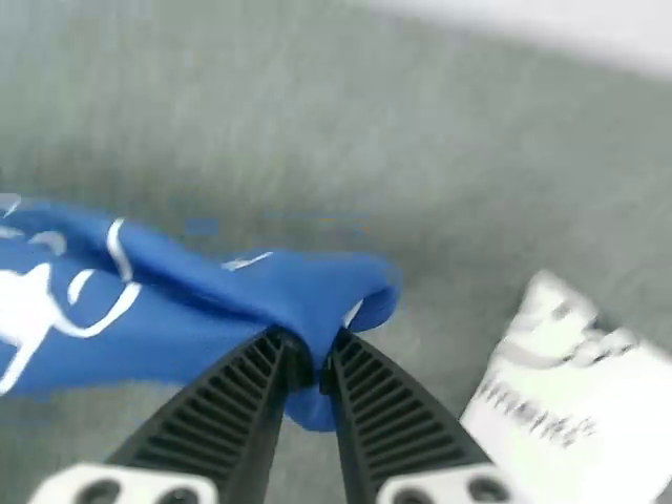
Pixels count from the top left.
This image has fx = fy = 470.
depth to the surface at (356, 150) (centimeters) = 38.3
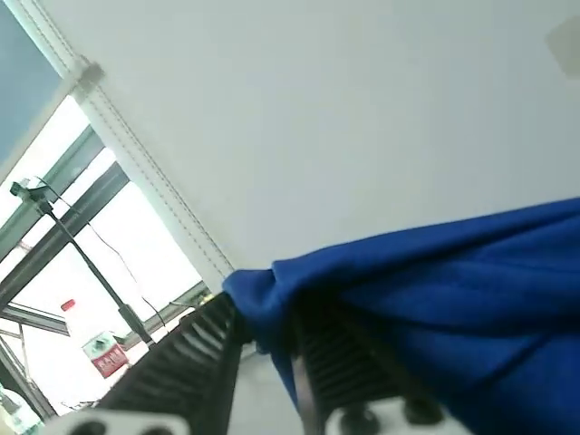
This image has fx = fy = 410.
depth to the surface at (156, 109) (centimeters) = 88.4
